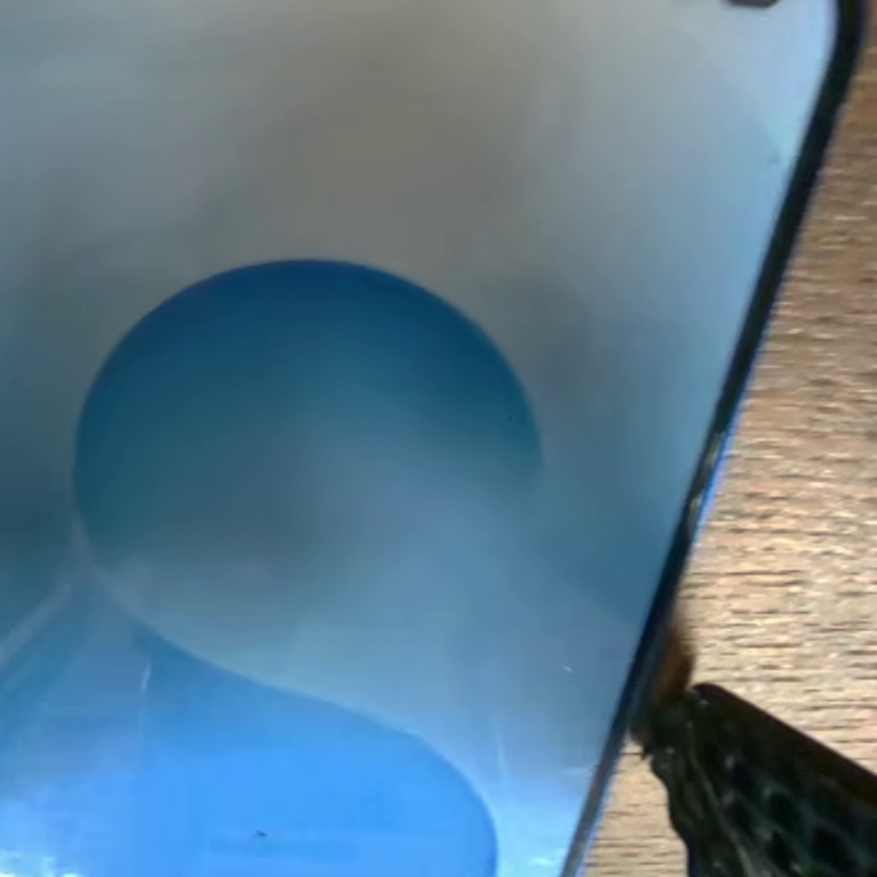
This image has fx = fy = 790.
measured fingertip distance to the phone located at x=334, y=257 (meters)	0.056
